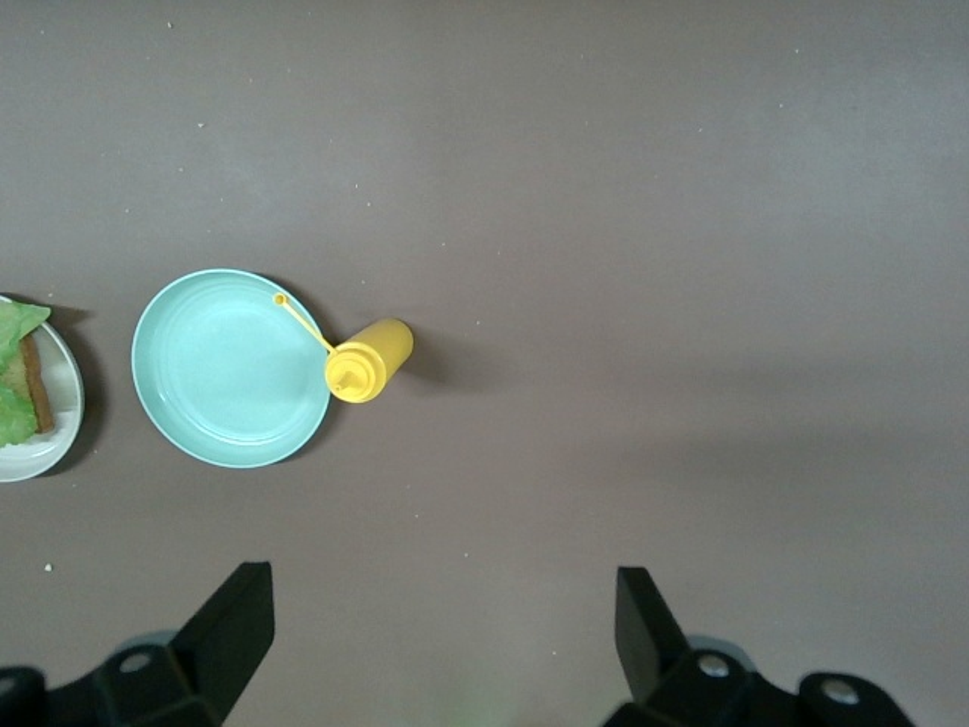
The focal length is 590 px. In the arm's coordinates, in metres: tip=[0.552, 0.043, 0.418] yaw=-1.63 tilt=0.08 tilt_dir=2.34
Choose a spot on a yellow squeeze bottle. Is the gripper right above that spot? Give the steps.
Yellow squeeze bottle: at (368, 362)
Spot straight below the gripper: (496, 352)
Error right in the picture ≈ -0.089 m
Error up in the picture ≈ 0.016 m
Picture right, in the arm's axes = (cos(yaw), sin(yaw)) = (cos(-1.63), sin(-1.63)) = (-0.059, -0.998)
Picture up, in the arm's axes = (-sin(yaw), cos(yaw)) = (0.998, -0.059)
Move = error right × picture right + error up × picture up = -0.089 × (-0.059, -0.998) + 0.016 × (0.998, -0.059) = (0.021, 0.088) m
Target = tip + move = (0.552, 0.043) + (0.021, 0.088) = (0.573, 0.131) m
Distance to move = √(0.021² + 0.088²) = 0.090 m
Lined up (within 0.02 m)? 0.090 ≥ 0.02, so no
